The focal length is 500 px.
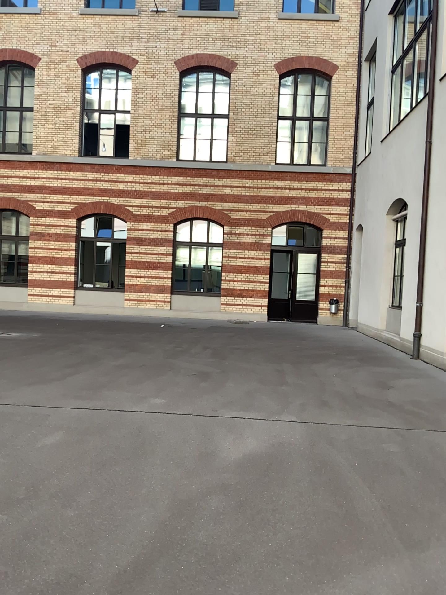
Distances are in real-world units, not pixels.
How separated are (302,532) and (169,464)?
117 centimetres

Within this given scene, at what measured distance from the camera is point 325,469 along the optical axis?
361 centimetres

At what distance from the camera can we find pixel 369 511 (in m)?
3.00

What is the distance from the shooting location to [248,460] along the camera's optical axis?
3715 millimetres

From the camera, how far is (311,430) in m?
4.50

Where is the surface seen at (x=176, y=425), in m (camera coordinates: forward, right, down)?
(4.43, -0.42, 1.16)

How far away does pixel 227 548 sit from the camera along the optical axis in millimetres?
2551

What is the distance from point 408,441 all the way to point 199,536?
2.42 metres

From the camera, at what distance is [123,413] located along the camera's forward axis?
4648 mm

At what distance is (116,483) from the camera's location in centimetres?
322

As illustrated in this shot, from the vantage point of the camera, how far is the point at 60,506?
2.89 metres

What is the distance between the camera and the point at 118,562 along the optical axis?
239 centimetres

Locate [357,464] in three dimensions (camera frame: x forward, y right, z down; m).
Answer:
(3.73, 1.01, 1.27)

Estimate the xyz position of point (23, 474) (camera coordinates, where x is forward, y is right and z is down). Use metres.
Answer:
(3.30, -1.33, 1.19)
